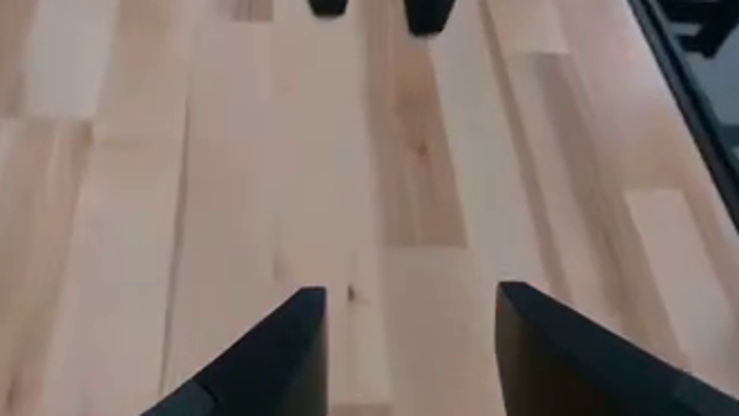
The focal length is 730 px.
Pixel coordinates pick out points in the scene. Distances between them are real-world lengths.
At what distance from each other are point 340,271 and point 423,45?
0.167 metres

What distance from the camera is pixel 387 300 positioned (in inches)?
12.71

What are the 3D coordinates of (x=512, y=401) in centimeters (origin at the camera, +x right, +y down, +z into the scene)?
(1.9, 2.6, 9.8)

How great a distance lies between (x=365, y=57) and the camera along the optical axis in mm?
417

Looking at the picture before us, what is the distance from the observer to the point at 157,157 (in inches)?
13.79

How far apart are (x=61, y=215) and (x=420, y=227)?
16.7 cm

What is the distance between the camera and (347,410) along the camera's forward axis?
0.290 metres

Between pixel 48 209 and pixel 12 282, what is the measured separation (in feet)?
0.131

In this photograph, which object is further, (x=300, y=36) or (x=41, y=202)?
(x=300, y=36)

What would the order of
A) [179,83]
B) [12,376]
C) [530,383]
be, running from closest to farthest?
[530,383]
[12,376]
[179,83]

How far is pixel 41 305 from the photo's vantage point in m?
0.295

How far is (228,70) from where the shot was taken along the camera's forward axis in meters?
0.393

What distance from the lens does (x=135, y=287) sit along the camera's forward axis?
12.08 inches

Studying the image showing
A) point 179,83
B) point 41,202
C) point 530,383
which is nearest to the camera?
point 530,383

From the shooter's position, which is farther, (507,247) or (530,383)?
(507,247)

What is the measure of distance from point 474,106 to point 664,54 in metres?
0.141

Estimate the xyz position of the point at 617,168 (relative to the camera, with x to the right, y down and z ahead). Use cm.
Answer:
(13.3, -2.1, 39.3)

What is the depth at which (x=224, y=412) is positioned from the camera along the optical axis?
0.218 ft

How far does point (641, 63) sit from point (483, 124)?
12.6 centimetres

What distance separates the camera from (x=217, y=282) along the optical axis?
31.5cm

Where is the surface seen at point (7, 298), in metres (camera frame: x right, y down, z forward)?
(-0.151, 0.038, 0.295)

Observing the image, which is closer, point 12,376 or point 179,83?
point 12,376

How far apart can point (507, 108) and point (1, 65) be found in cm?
27.5
